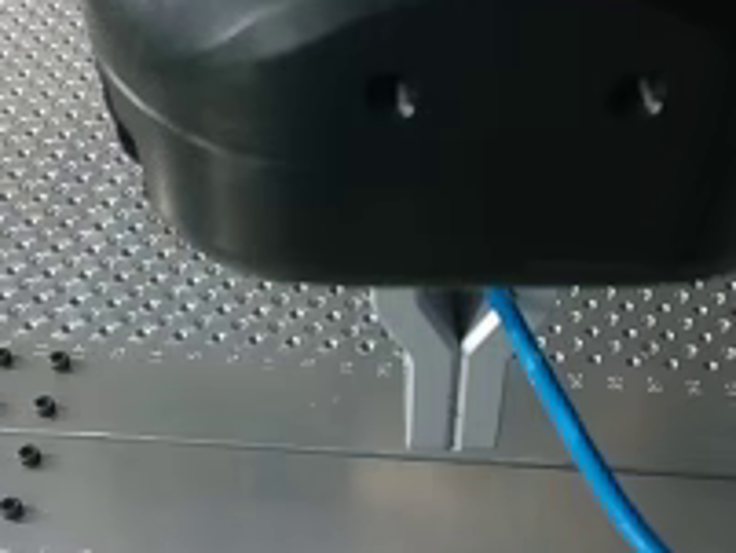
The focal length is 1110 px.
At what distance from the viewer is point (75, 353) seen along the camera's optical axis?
0.579 meters

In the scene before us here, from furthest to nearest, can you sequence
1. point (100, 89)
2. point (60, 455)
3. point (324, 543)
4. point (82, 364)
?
point (100, 89)
point (82, 364)
point (60, 455)
point (324, 543)

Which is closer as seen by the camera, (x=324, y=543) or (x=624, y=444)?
(x=324, y=543)

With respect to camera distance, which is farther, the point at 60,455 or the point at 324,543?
the point at 60,455

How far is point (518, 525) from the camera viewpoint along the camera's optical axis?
0.508 m

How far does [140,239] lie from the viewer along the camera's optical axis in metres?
0.640

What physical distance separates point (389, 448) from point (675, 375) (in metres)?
0.157

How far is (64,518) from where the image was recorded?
0.507 meters

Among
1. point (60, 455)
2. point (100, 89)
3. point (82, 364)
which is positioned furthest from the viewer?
point (100, 89)

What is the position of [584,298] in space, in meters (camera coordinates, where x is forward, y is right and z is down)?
(0.613, 0.119, 0.012)

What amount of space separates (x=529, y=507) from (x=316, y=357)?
5.42 inches

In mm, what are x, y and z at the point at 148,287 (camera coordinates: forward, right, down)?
(613, -121, 6)

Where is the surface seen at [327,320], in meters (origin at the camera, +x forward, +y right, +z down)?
(0.598, -0.022, 0.024)

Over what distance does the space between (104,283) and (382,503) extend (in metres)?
0.208

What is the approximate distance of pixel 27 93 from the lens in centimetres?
73.6

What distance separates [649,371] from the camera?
0.577 m

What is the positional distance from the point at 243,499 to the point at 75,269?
0.608ft

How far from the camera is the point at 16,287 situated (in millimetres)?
612

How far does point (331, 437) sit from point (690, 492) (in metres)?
0.174

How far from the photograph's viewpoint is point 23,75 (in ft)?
2.463

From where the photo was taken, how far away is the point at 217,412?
0.553 meters

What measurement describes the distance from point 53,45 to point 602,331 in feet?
1.397
